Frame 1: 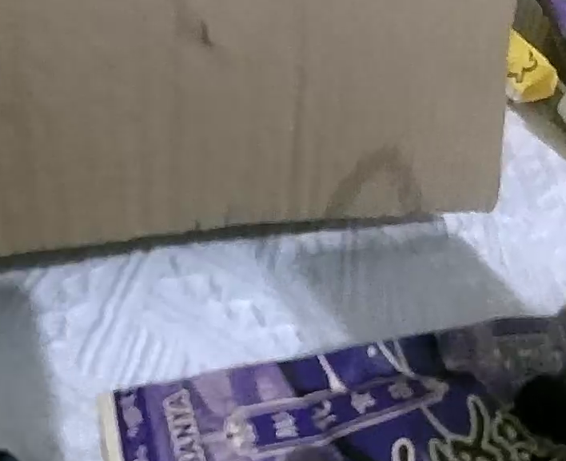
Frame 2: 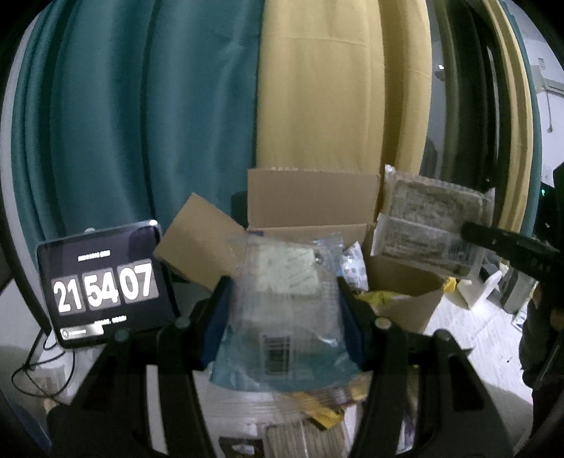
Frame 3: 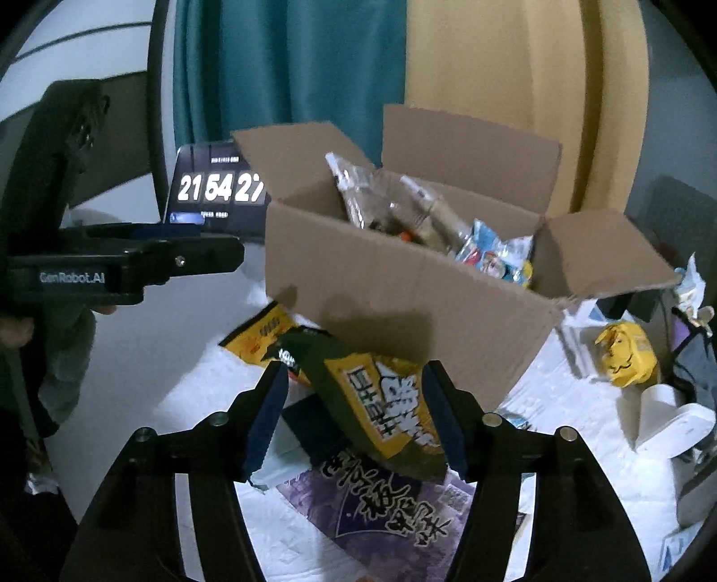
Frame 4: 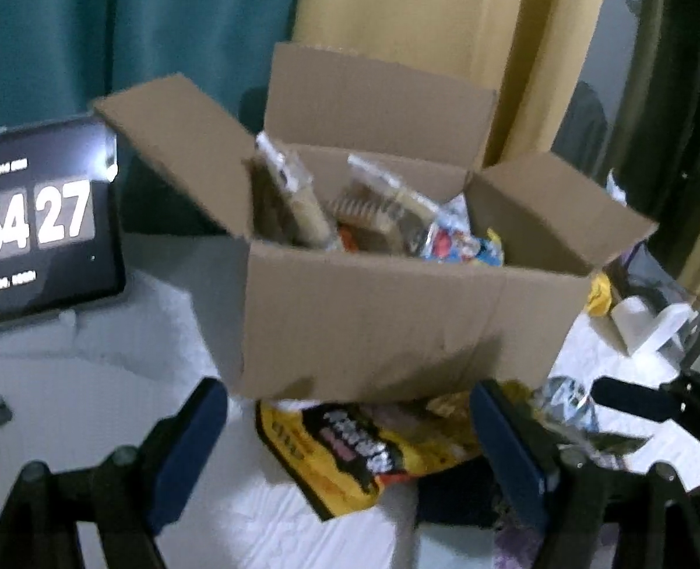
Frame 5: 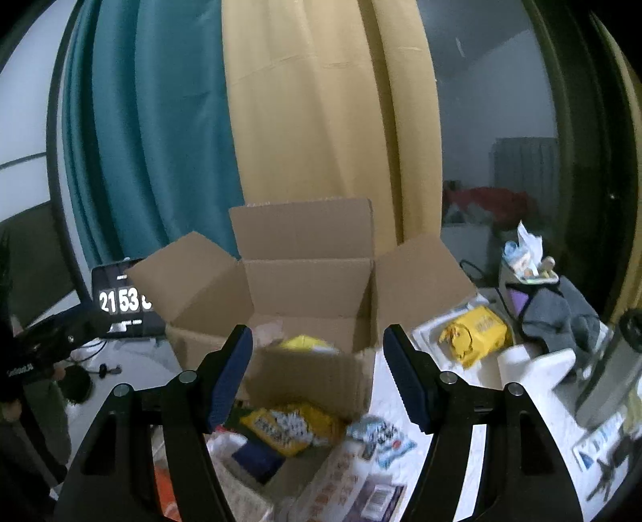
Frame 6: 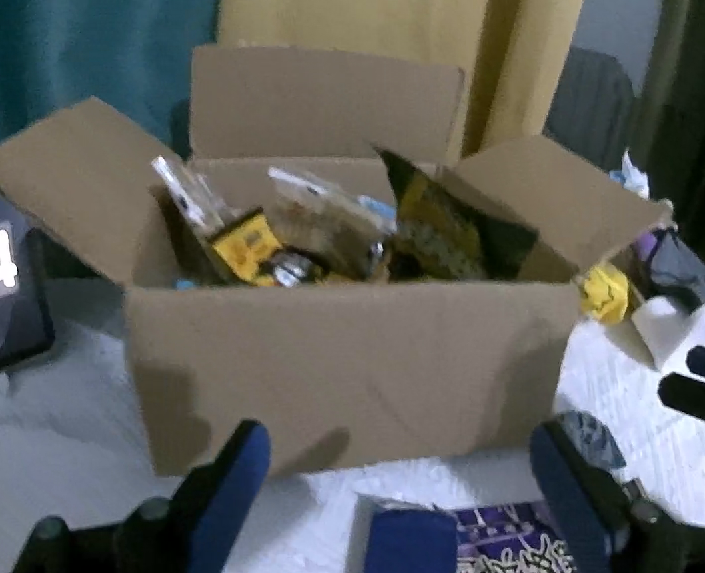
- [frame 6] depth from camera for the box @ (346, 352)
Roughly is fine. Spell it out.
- eight inches
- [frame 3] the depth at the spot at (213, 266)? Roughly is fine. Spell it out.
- five inches
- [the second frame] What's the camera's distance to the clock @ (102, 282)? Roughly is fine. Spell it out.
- nine inches
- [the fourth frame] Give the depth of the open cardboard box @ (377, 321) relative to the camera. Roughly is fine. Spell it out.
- eight inches
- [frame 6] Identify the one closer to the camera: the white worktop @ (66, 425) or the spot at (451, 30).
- the white worktop @ (66, 425)
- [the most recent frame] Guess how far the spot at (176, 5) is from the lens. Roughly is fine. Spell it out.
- twelve inches
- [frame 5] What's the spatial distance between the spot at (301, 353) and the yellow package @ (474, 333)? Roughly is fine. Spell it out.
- ten inches
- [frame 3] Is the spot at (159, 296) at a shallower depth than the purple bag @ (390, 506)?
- no
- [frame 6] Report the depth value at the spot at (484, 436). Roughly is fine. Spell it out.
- ten inches
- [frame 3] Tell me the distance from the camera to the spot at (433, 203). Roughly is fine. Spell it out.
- eleven inches
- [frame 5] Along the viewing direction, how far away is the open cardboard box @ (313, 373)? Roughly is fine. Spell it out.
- nine inches
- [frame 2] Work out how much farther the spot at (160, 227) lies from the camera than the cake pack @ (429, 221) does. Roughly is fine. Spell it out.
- five inches
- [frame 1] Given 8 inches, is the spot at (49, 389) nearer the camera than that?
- yes
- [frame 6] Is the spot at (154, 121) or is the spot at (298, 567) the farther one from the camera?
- the spot at (154, 121)
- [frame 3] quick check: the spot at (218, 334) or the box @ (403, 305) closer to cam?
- the box @ (403, 305)
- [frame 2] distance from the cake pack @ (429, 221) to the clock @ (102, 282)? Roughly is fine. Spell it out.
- seventeen inches
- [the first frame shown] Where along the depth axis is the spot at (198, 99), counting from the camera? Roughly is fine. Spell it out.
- five inches
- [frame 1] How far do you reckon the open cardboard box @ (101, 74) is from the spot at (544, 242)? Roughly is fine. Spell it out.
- eight inches
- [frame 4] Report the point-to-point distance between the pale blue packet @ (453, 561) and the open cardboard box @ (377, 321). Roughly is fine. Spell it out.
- six inches
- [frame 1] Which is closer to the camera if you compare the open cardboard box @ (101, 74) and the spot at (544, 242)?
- the open cardboard box @ (101, 74)
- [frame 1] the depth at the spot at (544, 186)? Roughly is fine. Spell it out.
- eleven inches
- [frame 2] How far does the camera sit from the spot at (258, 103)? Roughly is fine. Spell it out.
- thirteen inches
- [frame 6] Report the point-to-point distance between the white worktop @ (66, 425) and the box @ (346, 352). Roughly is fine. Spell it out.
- nine inches
